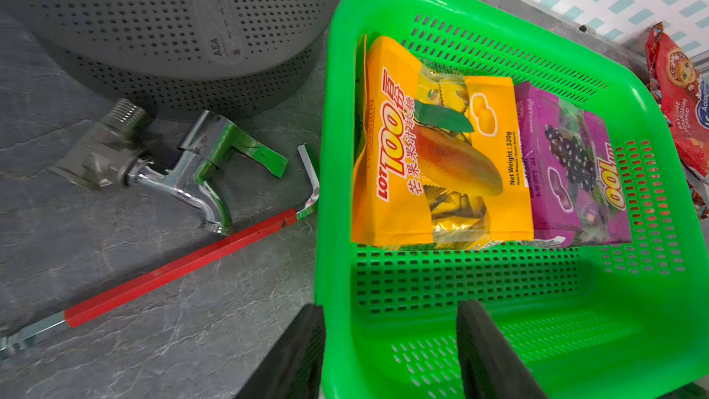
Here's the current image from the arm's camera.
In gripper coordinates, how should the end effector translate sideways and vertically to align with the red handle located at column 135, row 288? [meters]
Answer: left 0.146 meters and down 0.052 meters
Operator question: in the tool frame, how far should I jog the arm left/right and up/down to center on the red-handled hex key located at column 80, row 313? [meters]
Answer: left 0.165 meters and down 0.053 meters
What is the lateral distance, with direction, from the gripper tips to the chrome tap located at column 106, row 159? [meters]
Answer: left 0.162 meters
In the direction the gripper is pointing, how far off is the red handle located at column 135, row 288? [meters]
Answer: 0.057 meters
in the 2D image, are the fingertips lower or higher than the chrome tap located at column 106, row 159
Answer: lower
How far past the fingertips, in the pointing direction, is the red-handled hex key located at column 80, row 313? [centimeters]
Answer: 4.2 centimeters
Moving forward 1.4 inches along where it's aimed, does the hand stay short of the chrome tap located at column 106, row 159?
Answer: yes
